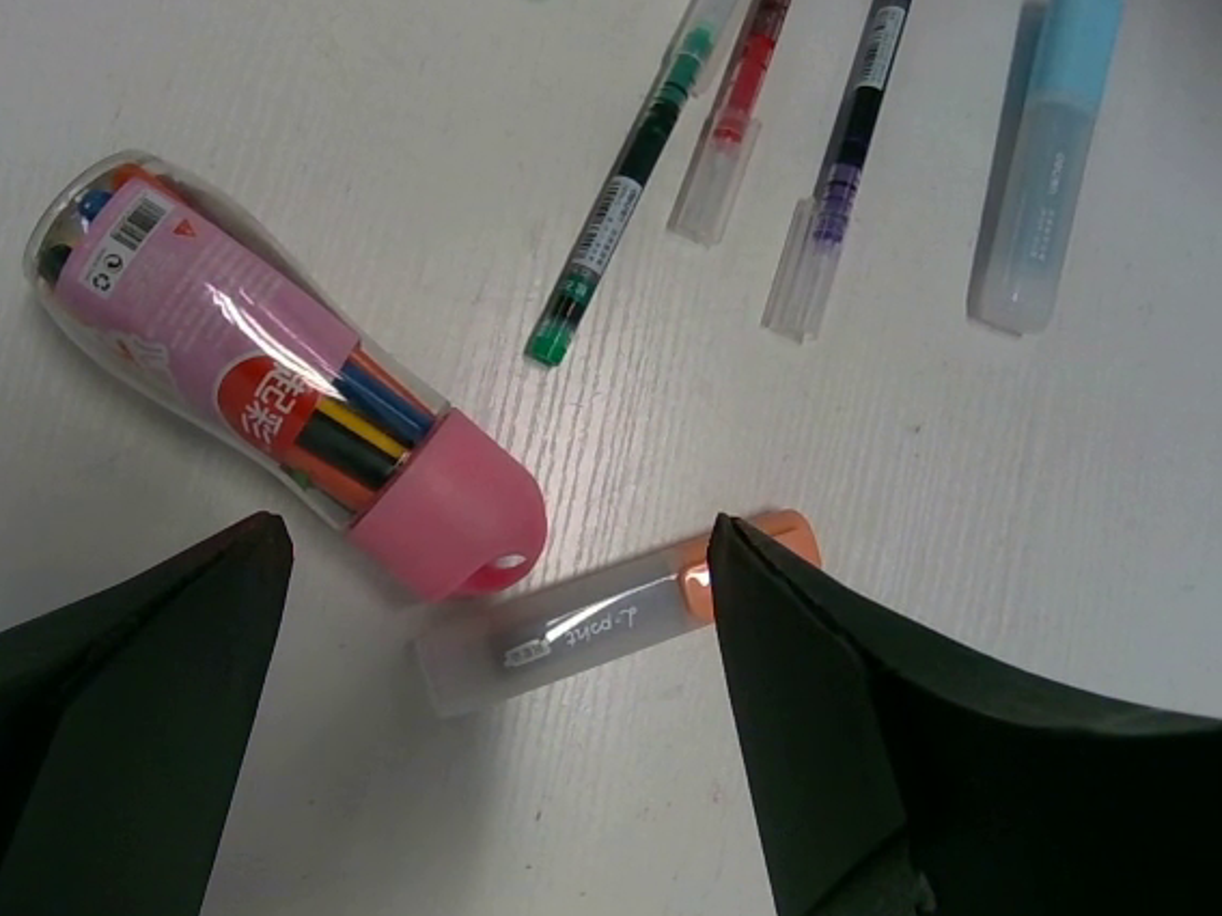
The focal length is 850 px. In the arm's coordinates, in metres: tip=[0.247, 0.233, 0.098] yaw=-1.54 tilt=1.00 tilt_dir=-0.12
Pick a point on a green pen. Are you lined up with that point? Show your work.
Green pen: at (707, 20)
Going straight down, the gripper lands at: (458, 535)
Error right in the picture: about 0.078 m
Error up in the picture: about 0.155 m
Picture right, in the arm's axes = (cos(yaw), sin(yaw)) = (cos(-1.54), sin(-1.54)) = (0.031, -1.000)
Picture up, in the arm's axes = (-sin(yaw), cos(yaw)) = (1.000, 0.031)
Move = error right * picture right + error up * picture up = 0.078 * (0.031, -1.000) + 0.155 * (1.000, 0.031) = (0.157, -0.073) m
Goal = tip + move = (0.247, 0.233) + (0.157, -0.073) = (0.404, 0.160) m
Distance to move = sqrt(0.157^2 + (-0.073)^2) = 0.173 m
Lined up (within 0.02 m)? 0.173 >= 0.02, so no
